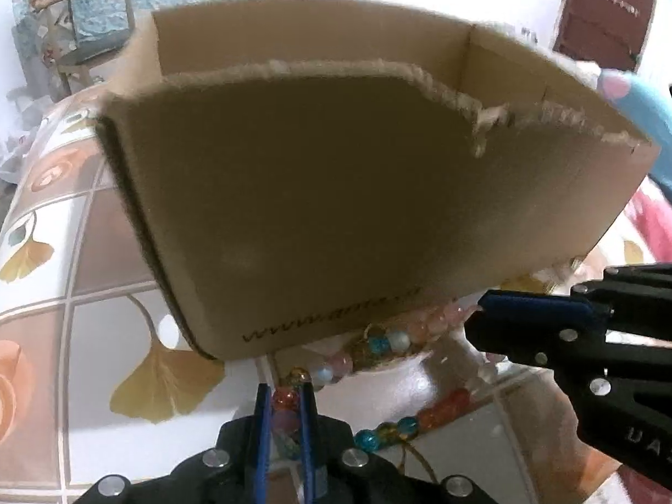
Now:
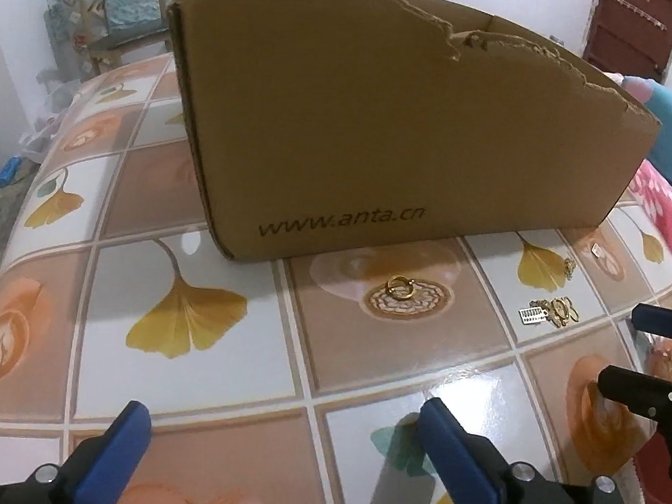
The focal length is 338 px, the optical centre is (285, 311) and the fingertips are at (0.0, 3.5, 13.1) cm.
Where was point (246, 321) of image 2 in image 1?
[225, 382]
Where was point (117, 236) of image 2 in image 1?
[90, 291]
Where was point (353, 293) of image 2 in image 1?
[329, 348]
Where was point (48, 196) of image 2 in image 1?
[19, 245]
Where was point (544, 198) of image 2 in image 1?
[541, 246]
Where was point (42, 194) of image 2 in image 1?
[12, 242]
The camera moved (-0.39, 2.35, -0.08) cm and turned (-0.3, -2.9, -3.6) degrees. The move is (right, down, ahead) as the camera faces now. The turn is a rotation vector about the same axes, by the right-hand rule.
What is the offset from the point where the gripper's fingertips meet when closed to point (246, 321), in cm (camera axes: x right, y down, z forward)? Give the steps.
Match in image 1: (225, 382)
Lens distortion: small
Corrected for the turn = (225, 382) rotated by (0.3, 2.9, 3.6) degrees = (238, 376)
Shift in y = 376 − 321 = 55 px
Pixels from centre = 376 − 311 = 65 px
Depth = (focal length × move down − pixels from centre × move ahead) / shift = (338 × 2.35 − 65 × (-0.08)) / 55 = (794.3 − (-5.2)) / 55 = 799.5 / 55 = 14.5 cm
Right of the camera = (x − centre x) × depth / focal length = (246 − 285) × 14.5 / 338 = -1.7 cm
Down from the camera = (y − centre y) × depth / focal length = (321 − 311) × 14.5 / 338 = 0.4 cm
From the fingertips = (right, down, depth) − fingertips = (-1.7, 0.4, 14.5) − (0.0, 3.5, 13.1) = (-1.7, -3.1, 1.4) cm
Between the fingers? no
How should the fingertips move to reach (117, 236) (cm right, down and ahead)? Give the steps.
Match in image 1: (90, 291)
Lens distortion: too large to triangulate
Estimated depth ≈ 16.3 cm
Right of the camera ≈ -9.1 cm
Down from the camera ≈ -4.0 cm
From the fingertips = (right, down, depth) − fingertips = (-9.1, -4.0, 16.3) − (0.0, 3.5, 13.1) = (-9.1, -7.5, 3.2) cm
Between the fingers? no
